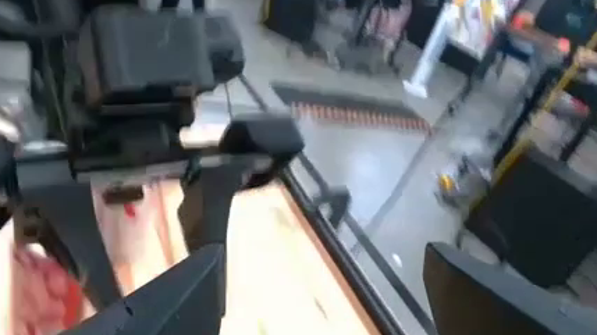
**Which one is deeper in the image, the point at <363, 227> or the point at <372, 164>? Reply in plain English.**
The point at <372, 164> sits farther back.

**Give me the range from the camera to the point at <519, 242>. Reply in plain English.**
2.41 m from the camera.

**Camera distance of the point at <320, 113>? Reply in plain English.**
It's about 3.58 m away.

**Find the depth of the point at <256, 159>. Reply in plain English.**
0.26 m from the camera.

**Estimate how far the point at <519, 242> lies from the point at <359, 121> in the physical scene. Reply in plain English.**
I get 1.65 m.

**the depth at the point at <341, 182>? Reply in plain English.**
Estimated at 2.72 m.

